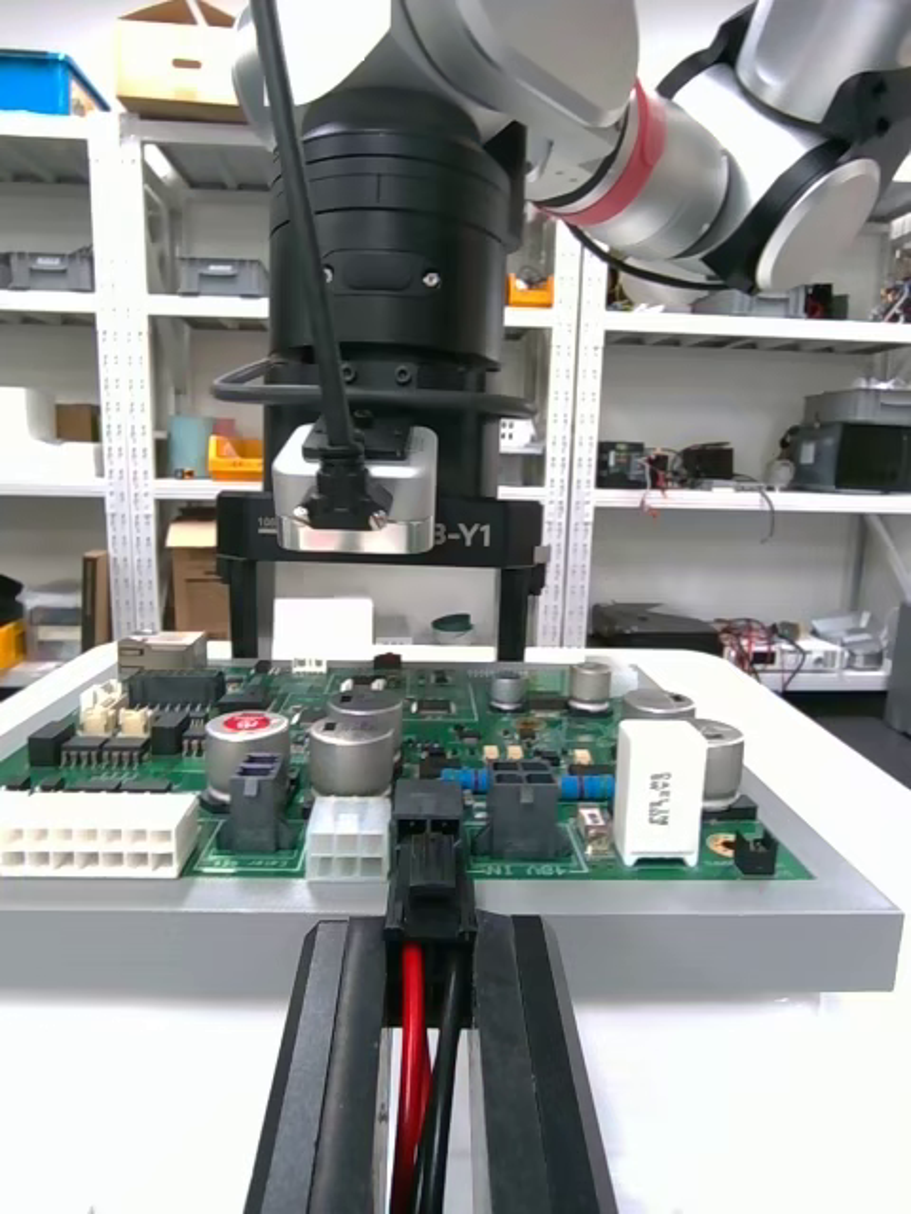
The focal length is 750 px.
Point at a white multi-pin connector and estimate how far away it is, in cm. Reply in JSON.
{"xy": [97, 831], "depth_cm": 13.8}
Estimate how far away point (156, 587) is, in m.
2.414
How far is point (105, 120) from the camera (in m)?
2.178
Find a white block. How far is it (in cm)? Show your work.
Position in the image: (661, 790)
Endpoints: (653, 862), (664, 720)
Size in the image = √((664 - 653)² + (862 - 720)²) = 142 px
Actual size ≈ 2.9 cm
Depth = focal length · actual size / size in the image = 750 · 2.9 / 142 = 15.3 cm
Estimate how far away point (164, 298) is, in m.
2.260
